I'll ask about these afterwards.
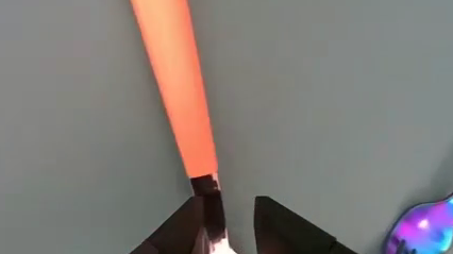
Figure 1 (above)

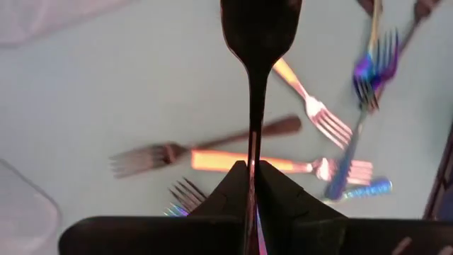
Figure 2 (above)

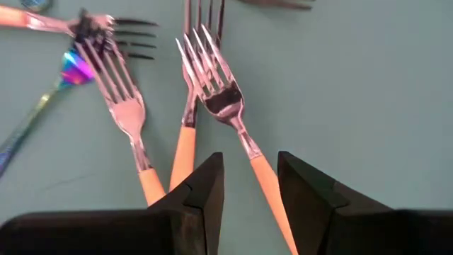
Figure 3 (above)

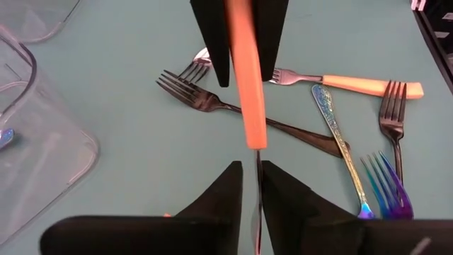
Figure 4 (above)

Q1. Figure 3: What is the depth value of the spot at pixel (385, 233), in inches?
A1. Estimated at 1.7 in.

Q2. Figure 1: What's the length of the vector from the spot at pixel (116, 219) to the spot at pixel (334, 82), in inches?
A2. roughly 3.6 in

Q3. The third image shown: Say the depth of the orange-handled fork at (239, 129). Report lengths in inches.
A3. Looks like 5.9 in.

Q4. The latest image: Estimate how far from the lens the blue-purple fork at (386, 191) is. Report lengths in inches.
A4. Depth: 8.2 in.

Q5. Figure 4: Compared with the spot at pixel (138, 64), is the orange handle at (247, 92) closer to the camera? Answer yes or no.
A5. Yes.

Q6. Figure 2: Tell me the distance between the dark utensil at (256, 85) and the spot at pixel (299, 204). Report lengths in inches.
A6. That's roughly 1.9 in.

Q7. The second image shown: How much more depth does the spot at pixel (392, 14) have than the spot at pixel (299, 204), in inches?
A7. The spot at pixel (392, 14) sits 8.5 in further back.

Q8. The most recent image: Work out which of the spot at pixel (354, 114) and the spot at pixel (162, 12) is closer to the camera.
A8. The spot at pixel (354, 114) is closer.

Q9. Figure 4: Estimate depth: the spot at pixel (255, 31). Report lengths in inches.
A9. Somewhere near 3.6 in.

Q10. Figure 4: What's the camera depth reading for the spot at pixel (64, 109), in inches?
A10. 9.4 in from the camera.

